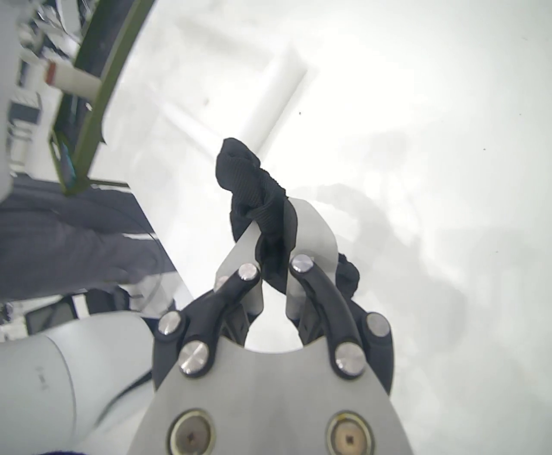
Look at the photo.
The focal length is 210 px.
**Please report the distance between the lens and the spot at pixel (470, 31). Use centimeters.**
17 centimeters.

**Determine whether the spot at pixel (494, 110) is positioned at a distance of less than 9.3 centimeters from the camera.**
No.

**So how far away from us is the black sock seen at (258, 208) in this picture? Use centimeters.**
10 centimeters.

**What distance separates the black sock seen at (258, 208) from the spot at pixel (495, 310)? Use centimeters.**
24 centimeters.

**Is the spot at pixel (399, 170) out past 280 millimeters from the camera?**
No.

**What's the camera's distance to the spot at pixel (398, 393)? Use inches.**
8 inches.

